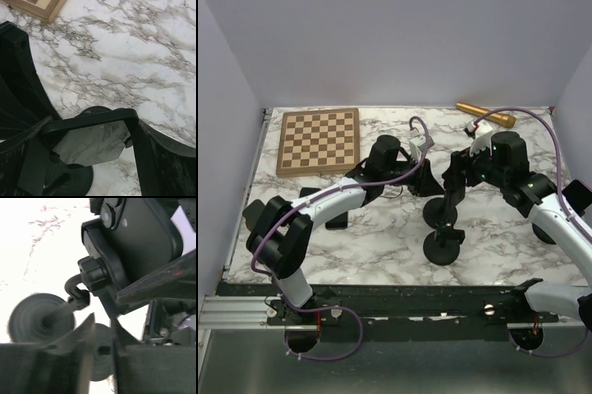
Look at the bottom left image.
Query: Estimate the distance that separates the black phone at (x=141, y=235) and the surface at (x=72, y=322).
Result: The distance is about 24.8 centimeters.
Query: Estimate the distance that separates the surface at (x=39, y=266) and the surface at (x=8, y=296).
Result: The distance is about 8.2 centimeters.
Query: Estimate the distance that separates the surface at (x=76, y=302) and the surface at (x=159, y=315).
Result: The distance is about 35.7 centimeters.
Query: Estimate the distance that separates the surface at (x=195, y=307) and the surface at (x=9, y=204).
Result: The distance is about 47.6 centimeters.
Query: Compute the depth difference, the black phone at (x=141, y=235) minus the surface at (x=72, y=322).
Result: -22.0 centimeters.
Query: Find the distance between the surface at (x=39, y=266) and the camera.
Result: 32.2 centimeters, roughly.
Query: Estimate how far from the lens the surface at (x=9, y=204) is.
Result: 32.9 centimeters.
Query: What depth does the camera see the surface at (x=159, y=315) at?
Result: Roughly 45.4 centimeters.
